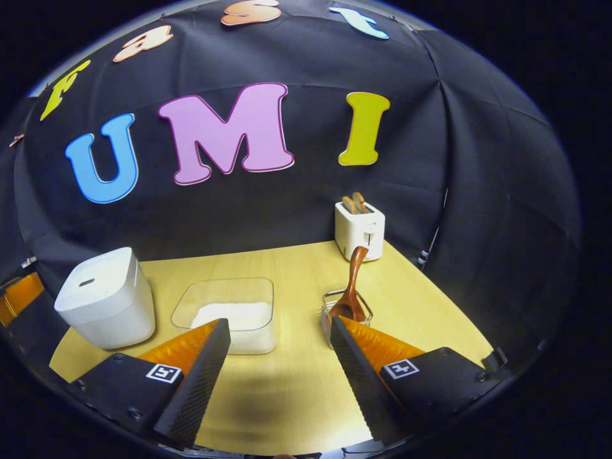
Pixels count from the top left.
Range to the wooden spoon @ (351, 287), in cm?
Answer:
36.5 cm.
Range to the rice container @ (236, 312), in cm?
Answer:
42.4 cm.
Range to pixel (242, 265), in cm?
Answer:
67.0 cm.
